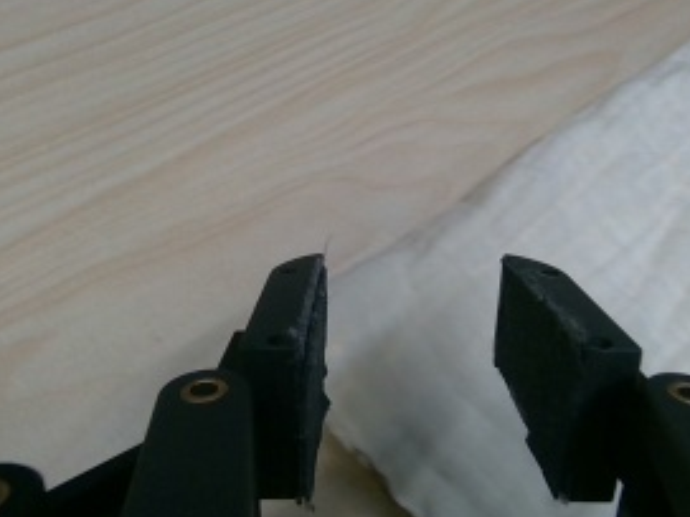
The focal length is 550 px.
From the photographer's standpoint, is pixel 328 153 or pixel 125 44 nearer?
pixel 328 153

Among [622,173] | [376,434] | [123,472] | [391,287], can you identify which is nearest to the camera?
[123,472]

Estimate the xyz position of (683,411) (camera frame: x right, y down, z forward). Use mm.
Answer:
(40, 18, 63)

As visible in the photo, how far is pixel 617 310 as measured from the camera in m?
0.145

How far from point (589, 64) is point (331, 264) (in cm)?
12.8

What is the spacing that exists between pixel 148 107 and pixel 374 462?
0.131 meters

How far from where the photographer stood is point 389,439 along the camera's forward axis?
127mm

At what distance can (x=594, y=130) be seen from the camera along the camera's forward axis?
0.181m

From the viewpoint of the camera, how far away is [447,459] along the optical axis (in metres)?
0.125

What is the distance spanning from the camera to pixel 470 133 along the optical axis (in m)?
0.179

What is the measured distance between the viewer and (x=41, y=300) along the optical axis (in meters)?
0.144

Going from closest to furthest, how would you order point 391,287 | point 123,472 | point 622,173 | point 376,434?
point 123,472 → point 376,434 → point 391,287 → point 622,173

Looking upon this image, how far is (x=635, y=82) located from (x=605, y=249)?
7.8 cm

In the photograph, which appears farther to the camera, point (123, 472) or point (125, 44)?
point (125, 44)

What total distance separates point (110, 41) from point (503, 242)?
15.3cm

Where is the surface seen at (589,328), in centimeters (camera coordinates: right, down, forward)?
(3.4, 1.0, 7.5)

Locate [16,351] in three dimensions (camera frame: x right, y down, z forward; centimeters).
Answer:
(-8.0, 2.3, 13.7)

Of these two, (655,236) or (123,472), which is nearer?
(123,472)

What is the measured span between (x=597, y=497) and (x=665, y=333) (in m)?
0.083

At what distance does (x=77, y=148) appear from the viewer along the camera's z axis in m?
0.171

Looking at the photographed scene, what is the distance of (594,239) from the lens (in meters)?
0.158

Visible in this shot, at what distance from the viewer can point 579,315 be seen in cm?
7.9

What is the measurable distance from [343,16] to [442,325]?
0.131m
